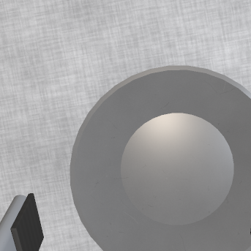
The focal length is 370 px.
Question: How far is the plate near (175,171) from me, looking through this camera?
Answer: I'd estimate 26.5 centimeters.

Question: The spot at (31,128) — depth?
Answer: Estimated at 27.6 centimeters.

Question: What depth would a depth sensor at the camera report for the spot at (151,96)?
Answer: Around 25.4 centimeters.

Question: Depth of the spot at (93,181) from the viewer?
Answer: That's 26.0 centimeters.

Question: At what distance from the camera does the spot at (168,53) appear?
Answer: Estimated at 26.3 centimeters.

